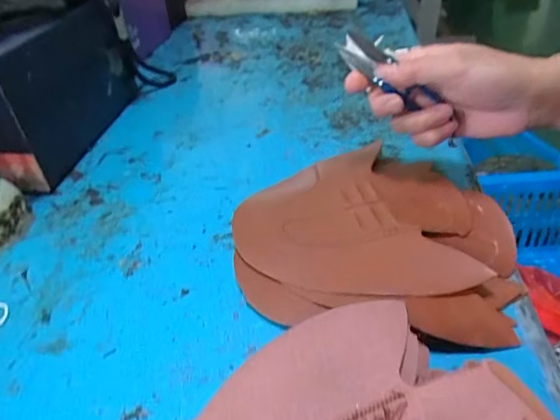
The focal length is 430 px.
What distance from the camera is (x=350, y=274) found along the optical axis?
278 mm

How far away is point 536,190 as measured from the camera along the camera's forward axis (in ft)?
2.566

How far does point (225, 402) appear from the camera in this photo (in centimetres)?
18.5

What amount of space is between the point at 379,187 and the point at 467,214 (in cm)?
7.0

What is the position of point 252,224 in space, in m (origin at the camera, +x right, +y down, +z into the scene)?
(-0.021, 0.011, 0.326)

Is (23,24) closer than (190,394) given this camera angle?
No

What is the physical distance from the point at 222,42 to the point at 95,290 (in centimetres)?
47.6

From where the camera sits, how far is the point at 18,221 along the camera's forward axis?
347 millimetres

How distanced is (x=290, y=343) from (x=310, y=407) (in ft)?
0.105

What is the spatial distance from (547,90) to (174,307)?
0.976ft

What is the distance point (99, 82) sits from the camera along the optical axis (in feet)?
1.548

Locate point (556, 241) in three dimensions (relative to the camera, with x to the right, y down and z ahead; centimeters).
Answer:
(55.2, 6.2, 83.4)

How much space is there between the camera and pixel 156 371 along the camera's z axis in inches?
9.93

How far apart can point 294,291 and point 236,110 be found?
0.271 meters

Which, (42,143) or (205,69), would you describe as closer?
(42,143)

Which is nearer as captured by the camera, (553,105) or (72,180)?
(553,105)

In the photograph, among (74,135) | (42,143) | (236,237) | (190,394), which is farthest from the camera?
(74,135)

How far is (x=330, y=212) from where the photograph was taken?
325 mm

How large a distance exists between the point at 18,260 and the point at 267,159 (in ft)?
0.703

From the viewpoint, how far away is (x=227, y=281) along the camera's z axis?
300mm

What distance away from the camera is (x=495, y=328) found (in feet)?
0.830

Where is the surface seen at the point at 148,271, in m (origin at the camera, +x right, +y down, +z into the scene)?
(-0.092, 0.043, 0.312)

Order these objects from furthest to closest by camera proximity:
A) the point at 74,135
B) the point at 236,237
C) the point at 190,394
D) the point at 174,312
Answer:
the point at 74,135 → the point at 236,237 → the point at 174,312 → the point at 190,394
